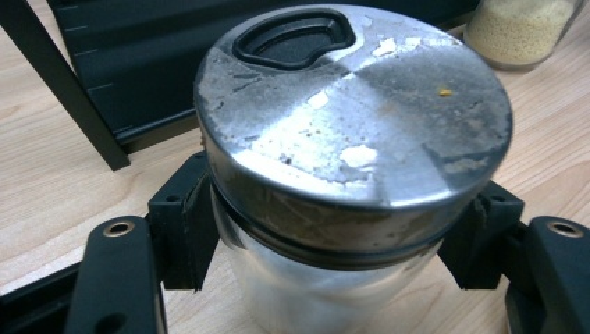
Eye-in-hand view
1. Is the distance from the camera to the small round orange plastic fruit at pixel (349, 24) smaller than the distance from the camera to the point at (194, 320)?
No small round orange plastic fruit in view, so I can't say.
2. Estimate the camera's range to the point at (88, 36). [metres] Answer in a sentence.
From where the picture was taken, the point at (88, 36) is about 0.230 m away.
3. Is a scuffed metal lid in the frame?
Yes
